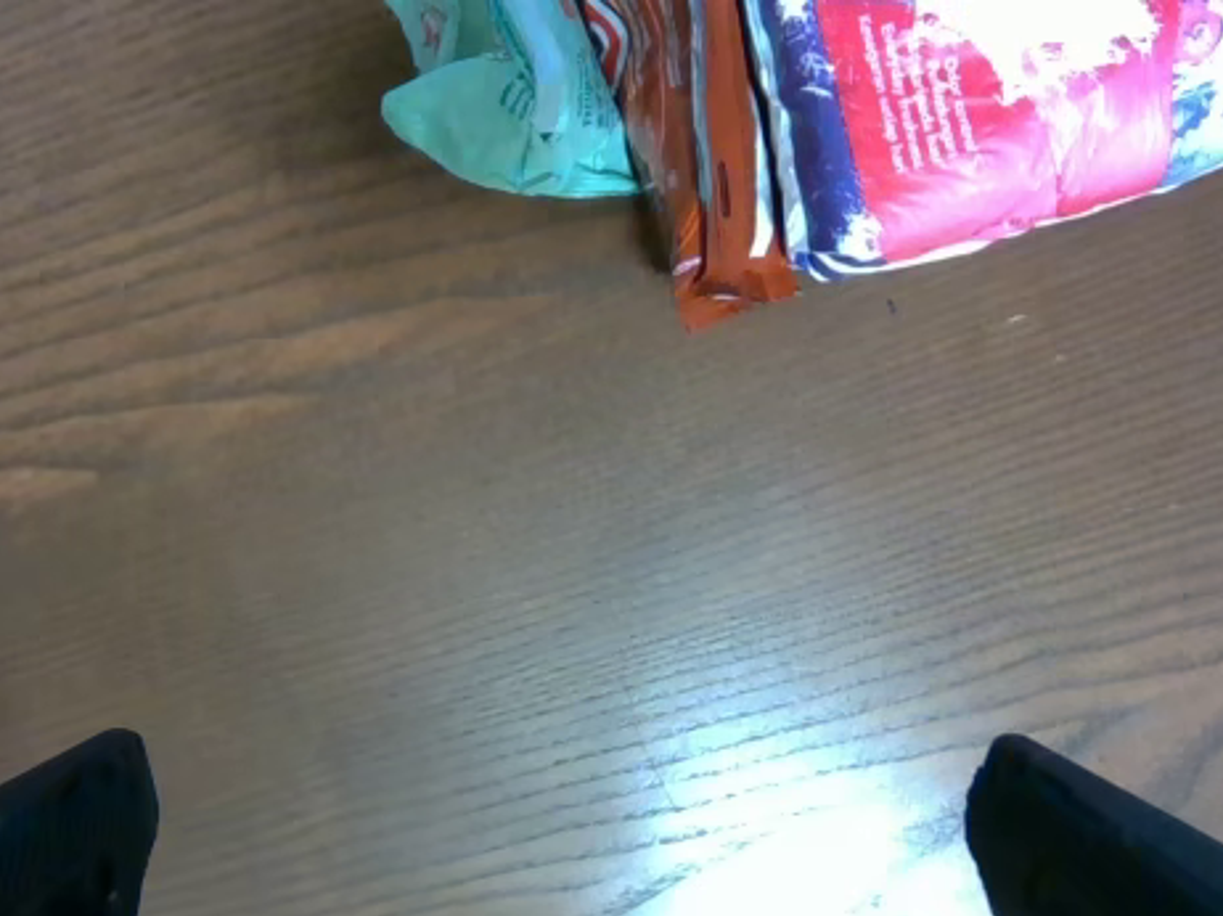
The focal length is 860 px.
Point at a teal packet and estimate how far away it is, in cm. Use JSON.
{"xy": [504, 109], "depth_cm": 22.4}
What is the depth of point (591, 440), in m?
0.27
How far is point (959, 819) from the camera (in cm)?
27.1
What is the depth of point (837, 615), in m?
0.27
